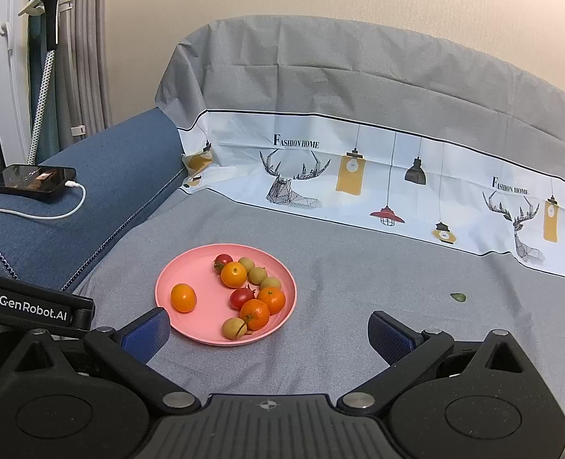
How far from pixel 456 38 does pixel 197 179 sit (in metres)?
0.856

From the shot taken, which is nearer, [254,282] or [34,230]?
[34,230]

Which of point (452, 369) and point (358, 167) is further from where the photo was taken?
point (358, 167)

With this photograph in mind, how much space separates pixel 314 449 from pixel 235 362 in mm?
329

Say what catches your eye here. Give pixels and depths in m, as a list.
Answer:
- phone (32, 182): 0.335 m
- small green leaf scrap (457, 297): 0.463 m
- pink plate (191, 269): 0.462 m

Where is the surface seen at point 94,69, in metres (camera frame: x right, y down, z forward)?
(-0.668, -0.587, 0.843)

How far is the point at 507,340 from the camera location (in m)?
0.073

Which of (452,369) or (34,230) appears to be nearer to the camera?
(452,369)

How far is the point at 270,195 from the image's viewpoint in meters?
0.695

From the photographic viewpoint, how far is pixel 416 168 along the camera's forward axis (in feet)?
2.366

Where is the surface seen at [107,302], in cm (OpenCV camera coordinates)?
(-25.1, 10.4, 38.0)

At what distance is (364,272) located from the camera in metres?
0.508

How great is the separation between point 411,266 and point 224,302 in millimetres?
341

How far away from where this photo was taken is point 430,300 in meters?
0.455

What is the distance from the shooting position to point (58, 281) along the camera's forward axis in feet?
1.108

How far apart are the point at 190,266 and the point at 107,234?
0.514 feet

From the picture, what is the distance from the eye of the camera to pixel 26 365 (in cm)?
5.7

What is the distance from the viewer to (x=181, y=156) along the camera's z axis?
0.700 m
